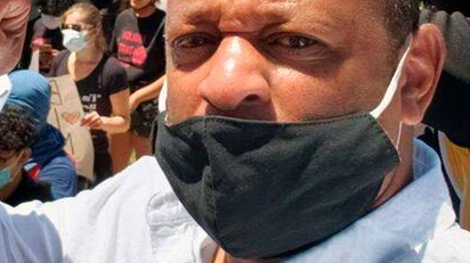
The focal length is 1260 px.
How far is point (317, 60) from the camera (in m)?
0.835
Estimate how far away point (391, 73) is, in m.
0.849
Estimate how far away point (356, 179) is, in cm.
82.8
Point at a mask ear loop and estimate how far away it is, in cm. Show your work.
Position in the image: (392, 82)
Edges: (377, 117), (411, 35)
Apparent size = sqrt((411 - 377)**2 + (117 - 35)**2) = 89 px
Physical size ~ 5.9 cm
Distance = focal length * physical size / apparent size = 1260 * 5.9 / 89 = 83.5 cm
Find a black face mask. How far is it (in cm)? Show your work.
Position in the image: (275, 175)
Edges: (170, 182), (398, 162)
Apparent size = sqrt((398 - 170)**2 + (182 - 162)**2) = 229 px
Physical size ~ 15.1 cm
Distance = focal length * physical size / apparent size = 1260 * 15.1 / 229 = 83.1 cm
